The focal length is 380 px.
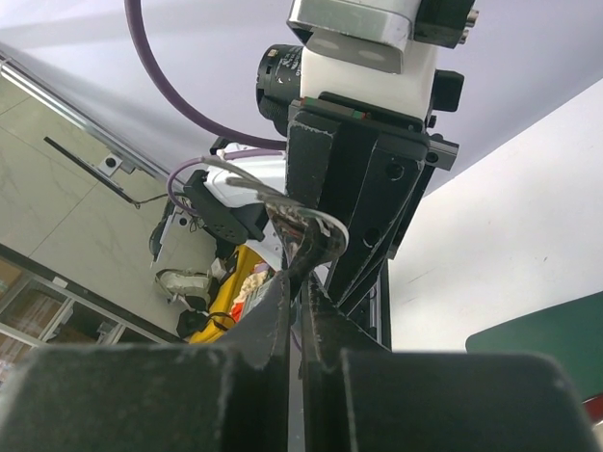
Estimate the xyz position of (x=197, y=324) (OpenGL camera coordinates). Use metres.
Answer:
(-0.737, -0.699, -2.658)

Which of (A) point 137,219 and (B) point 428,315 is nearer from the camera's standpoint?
(B) point 428,315

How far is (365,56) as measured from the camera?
0.144 metres

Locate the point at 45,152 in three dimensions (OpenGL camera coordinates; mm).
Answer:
(-1901, 544, -2777)

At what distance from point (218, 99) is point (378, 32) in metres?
0.750

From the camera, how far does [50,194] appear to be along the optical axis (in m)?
2.662

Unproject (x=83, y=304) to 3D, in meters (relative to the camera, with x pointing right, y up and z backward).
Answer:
(-1.476, -0.528, -2.514)

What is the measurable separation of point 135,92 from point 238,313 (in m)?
1.756

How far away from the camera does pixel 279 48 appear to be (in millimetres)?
266

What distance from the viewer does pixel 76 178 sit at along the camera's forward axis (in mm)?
2833

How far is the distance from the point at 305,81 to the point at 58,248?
289.4 cm

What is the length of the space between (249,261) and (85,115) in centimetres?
197.5

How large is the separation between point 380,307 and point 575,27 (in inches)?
23.25

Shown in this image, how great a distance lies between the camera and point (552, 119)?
0.647m

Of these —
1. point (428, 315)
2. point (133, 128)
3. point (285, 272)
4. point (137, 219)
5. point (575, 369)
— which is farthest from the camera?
point (137, 219)

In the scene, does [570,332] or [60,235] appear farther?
[60,235]

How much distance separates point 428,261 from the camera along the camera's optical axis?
689 millimetres

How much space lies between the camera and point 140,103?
33.36 inches

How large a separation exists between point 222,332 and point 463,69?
206.4cm

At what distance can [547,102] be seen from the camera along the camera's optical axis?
0.725 metres

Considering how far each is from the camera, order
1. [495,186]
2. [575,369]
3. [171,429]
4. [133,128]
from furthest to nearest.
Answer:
[133,128] > [495,186] > [575,369] > [171,429]

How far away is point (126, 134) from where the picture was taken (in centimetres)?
91.0

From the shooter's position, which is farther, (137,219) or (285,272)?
(137,219)
